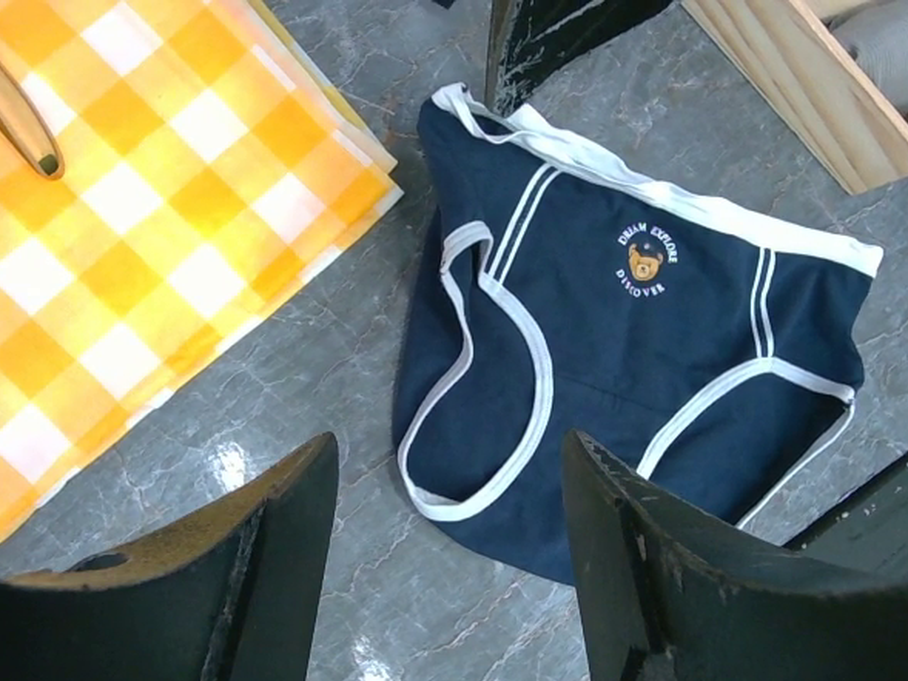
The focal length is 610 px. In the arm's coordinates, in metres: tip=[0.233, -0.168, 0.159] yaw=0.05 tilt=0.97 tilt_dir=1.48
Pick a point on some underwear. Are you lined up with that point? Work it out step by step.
Underwear: pixel (595, 299)
Spot straight below the gripper: (396, 433)
Gap right in the image ≈ 0.104 m
Gap up in the image ≈ 0.068 m
Image right, in the arm's axes = (cos(yaw), sin(yaw)) = (cos(0.05), sin(0.05)) = (0.999, 0.050)
Image up, in the arm's axes = (-sin(yaw), cos(yaw)) = (-0.050, 0.999)
Move = gap right × image right + gap up × image up = 0.104 × (0.999, 0.050) + 0.068 × (-0.050, 0.999) = (0.100, 0.073) m
Target = tip + move = (0.233, -0.168) + (0.100, 0.073) = (0.333, -0.095) m
Distance to move = √(0.100² + 0.073²) = 0.124 m
Lined up (within 0.02 m)? 0.124 ≥ 0.02, so no
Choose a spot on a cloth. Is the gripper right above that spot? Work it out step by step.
Cloth: pixel (219, 177)
Spot straight below the gripper: (396, 433)
Gap right in the image ≈ -0.081 m
Gap up in the image ≈ 0.117 m
Image right, in the arm's axes = (cos(yaw), sin(yaw)) = (cos(0.05), sin(0.05)) = (0.999, 0.050)
Image up, in the arm's axes = (-sin(yaw), cos(yaw)) = (-0.050, 0.999)
Move = gap right × image right + gap up × image up = -0.081 × (0.999, 0.050) + 0.117 × (-0.050, 0.999) = (-0.087, 0.113) m
Target = tip + move = (0.233, -0.168) + (-0.087, 0.113) = (0.146, -0.055) m
Distance to move = √((-0.087)² + 0.113²) = 0.143 m
Lined up (within 0.02 m)? 0.143 ≥ 0.02, so no
